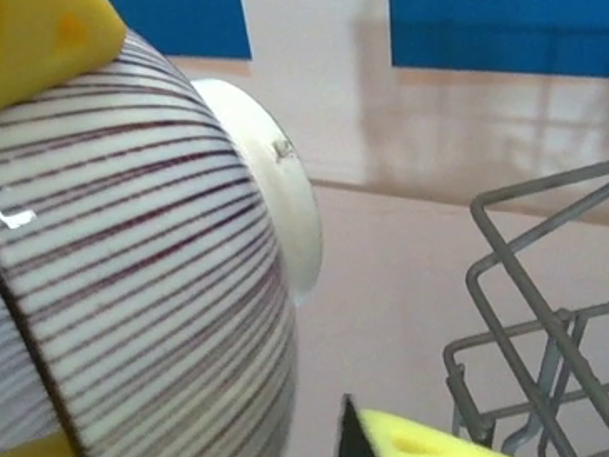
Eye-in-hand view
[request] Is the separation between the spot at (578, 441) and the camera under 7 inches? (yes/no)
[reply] No
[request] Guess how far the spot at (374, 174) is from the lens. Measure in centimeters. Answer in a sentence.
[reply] The depth of the spot at (374, 174) is 61.3 centimeters.
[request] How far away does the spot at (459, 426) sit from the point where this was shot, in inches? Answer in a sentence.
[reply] The spot at (459, 426) is at a depth of 17.1 inches.
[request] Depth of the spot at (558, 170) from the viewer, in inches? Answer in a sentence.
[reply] The range from the camera to the spot at (558, 170) is 21.5 inches.
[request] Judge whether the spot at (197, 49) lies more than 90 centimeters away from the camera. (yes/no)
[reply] No
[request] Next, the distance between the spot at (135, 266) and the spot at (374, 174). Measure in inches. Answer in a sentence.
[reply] distance from the spot at (135, 266) to the spot at (374, 174) is roughly 21.9 inches
